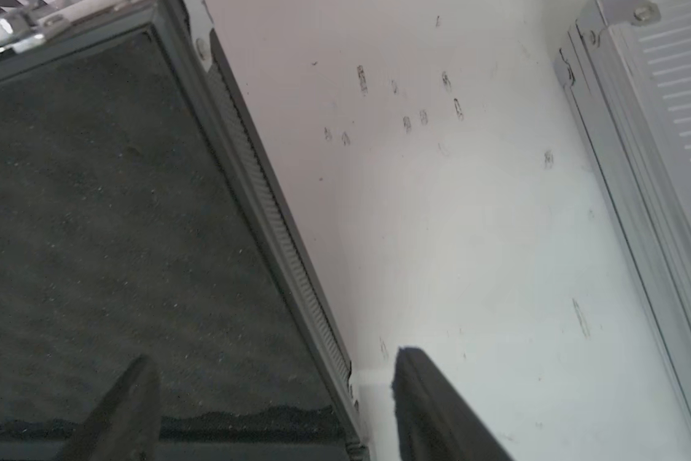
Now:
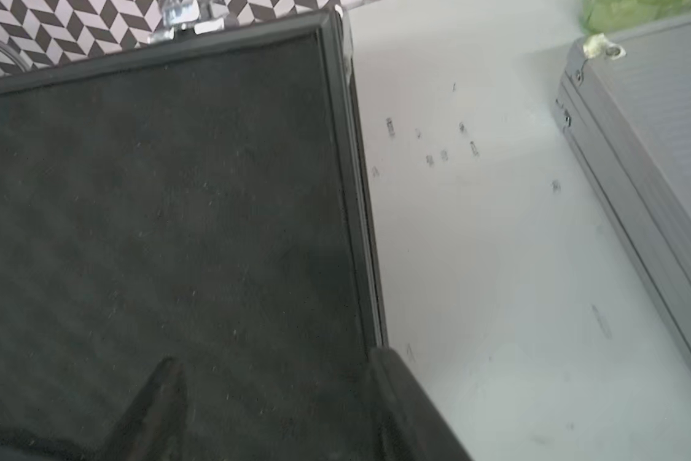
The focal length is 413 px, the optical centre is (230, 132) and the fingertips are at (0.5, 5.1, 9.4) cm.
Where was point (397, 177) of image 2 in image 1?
[372, 145]
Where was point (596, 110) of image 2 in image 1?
[606, 85]
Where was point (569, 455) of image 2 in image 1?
[535, 453]
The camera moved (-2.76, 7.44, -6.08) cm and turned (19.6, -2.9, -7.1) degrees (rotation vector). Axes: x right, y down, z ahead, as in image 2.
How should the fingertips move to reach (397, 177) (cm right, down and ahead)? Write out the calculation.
Match in image 1: (372, 145)
Lens distortion: small
Corrected for the turn = (372, 145) rotated by (-19.6, 2.9, 7.1) degrees = (396, 317)
Disparity in y = 317 - 177 = 140 px
Pixels from centre = 317 - 132 = 185 px
Depth = (focal length × move down - pixels from centre × move ahead) / disparity = (413 × 7.44 - 185 × (-6.08)) / 140 = (3072.72 - (-1124.8)) / 140 = 4197.52 / 140 = 30.0 cm
Right of the camera ≈ 12.1 cm
Down from the camera ≈ 3.0 cm
From the fingertips = (right, down, depth) - fingertips = (12.1, 3.0, 30.0) - (0.5, 5.1, 9.4) = (11.6, -2.1, 20.6) cm
Between the fingers? no
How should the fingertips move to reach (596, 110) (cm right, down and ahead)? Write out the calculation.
Match in image 1: (606, 85)
Lens distortion: small
Corrected for the turn = (606, 85) rotated by (-19.6, 2.9, 7.1) degrees = (657, 283)
Disparity in y = 283 - 110 = 173 px
Pixels from centre = 283 - 132 = 151 px
Depth = (focal length × move down - pixels from centre × move ahead) / disparity = (413 × 7.44 - 151 × (-6.08)) / 173 = (3072.72 - (-918.08)) / 173 = 3990.8 / 173 = 23.1 cm
Right of the camera = (x - centre x) × depth / focal length = (596 - 230) × 23.1 / 413 = 20.5 cm
Down from the camera = (y - centre y) × depth / focal length = (110 - 132) × 23.1 / 413 = -1.2 cm
From the fingertips = (right, down, depth) - fingertips = (20.5, -1.2, 23.1) - (0.5, 5.1, 9.4) = (20.0, -6.3, 13.7) cm
Between the fingers? no
